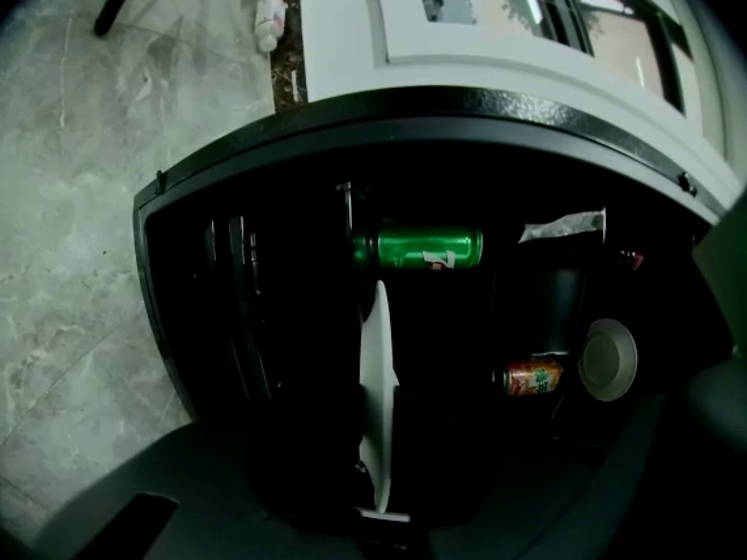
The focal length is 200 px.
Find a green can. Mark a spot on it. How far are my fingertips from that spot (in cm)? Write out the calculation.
Where the fingertips would meet: pixel (376, 383), depth ≈ 11.0 cm
Green can: pixel (446, 247), depth ≈ 19.1 cm
Ahead = object depth - fingertip depth = 19.1 - 11.0 = 8.1 cm
Right of the fingertips ≈ 7.8 cm
Down from the fingertips ≈ -9.9 cm
Total distance = sqrt(ahead^2 + right^2 + down^2) = sqrt(8.1^2 + 7.8^2 + (-9.9)^2) = 15.0 cm
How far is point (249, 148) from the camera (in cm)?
9.0
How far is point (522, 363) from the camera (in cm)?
25.7
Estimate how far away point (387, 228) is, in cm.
20.2
